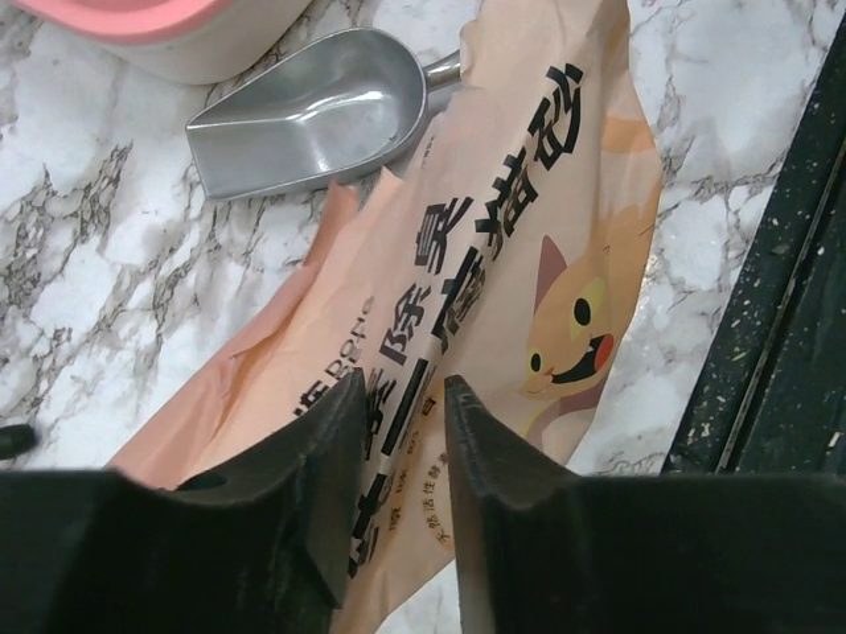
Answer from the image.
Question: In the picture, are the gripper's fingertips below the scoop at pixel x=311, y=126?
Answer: Yes.

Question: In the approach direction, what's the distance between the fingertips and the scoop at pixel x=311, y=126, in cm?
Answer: Approximately 21.9 cm.

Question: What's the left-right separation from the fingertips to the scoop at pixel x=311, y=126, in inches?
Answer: 2.6 in to the left.

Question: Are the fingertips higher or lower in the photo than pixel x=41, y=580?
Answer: Higher.

